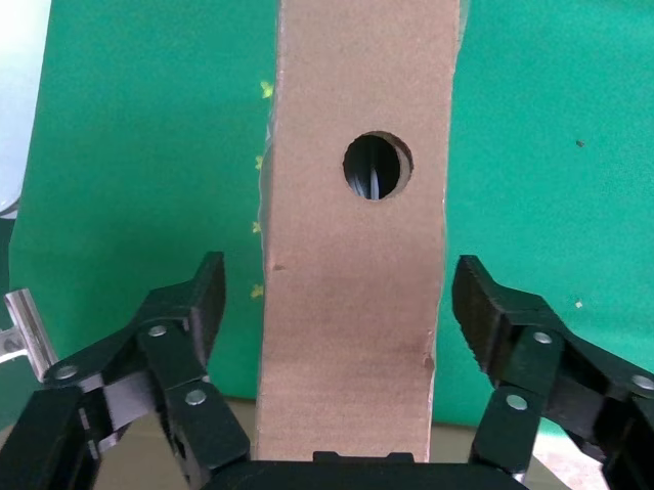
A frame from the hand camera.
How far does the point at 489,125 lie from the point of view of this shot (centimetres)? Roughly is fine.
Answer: 38 centimetres
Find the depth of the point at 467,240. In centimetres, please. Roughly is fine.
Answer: 38 centimetres
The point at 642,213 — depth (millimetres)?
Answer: 383 millimetres
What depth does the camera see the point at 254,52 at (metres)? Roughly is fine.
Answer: 0.37 metres
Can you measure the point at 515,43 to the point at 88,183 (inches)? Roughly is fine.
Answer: 15 inches
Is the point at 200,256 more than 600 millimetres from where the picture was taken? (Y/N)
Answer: N
